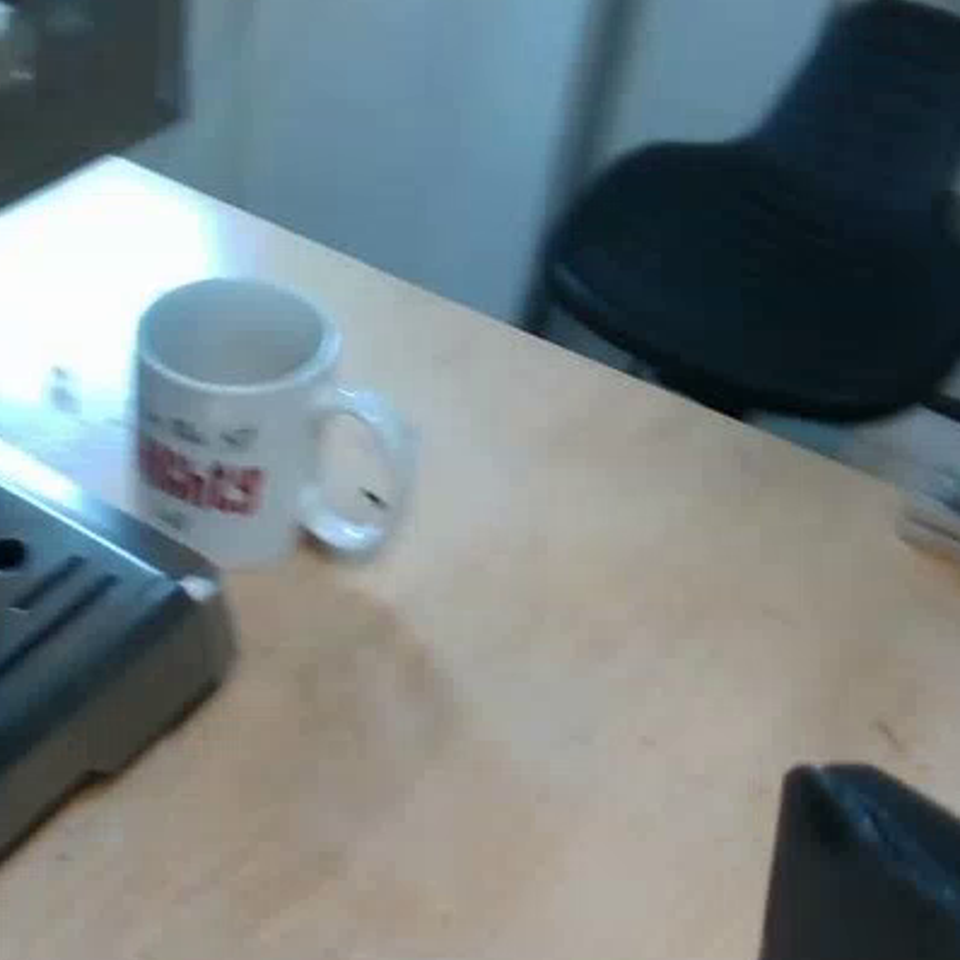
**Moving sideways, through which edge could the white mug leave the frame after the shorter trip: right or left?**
left

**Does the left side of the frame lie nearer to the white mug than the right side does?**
yes

